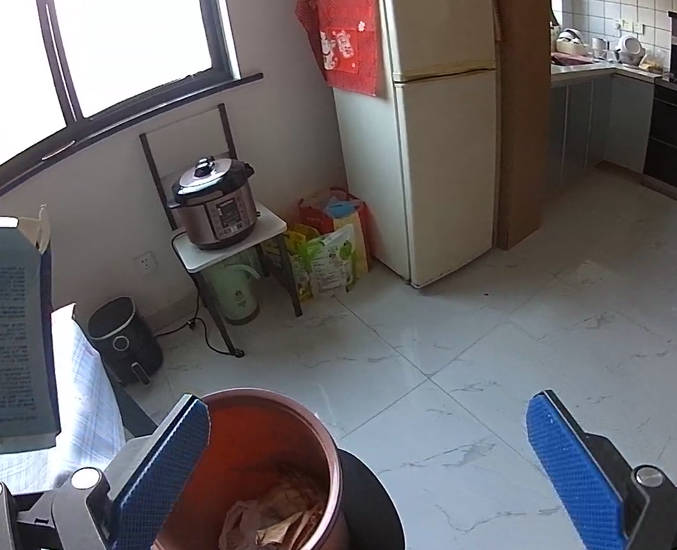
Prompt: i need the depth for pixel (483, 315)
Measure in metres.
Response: 1.5 m

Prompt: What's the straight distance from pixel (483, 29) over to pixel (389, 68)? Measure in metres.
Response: 0.4 m

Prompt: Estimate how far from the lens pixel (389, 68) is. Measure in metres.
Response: 1.2 m

